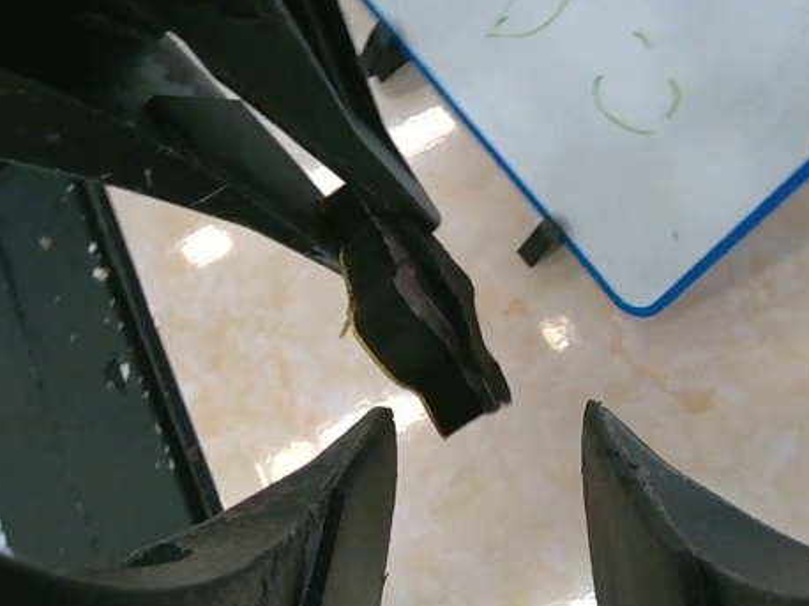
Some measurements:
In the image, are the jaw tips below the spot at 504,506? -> No.
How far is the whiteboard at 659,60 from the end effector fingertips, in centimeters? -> 21cm.
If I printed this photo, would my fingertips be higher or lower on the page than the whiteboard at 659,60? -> Lower.
